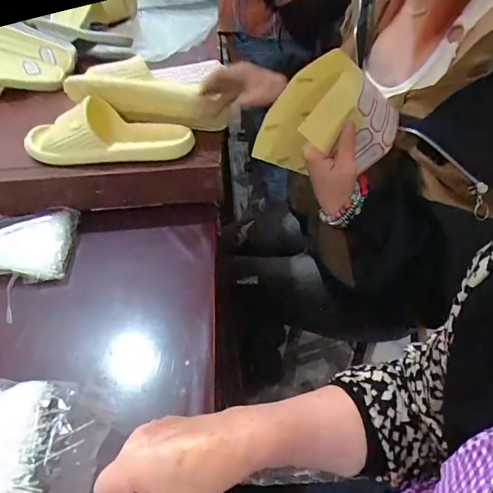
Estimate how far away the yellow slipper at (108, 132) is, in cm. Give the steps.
Edge pixels: (24, 140), (193, 132)
Real size across the line of sight: about 26.0 cm
Size in the image = sqrt((193 - 24)^2 + (140 - 132)^2) = 169 px
Focal length: about 390 px
Distance from the camera = focal length * real size / size in the image = 390 * 26.0 / 169 = 60.0 cm
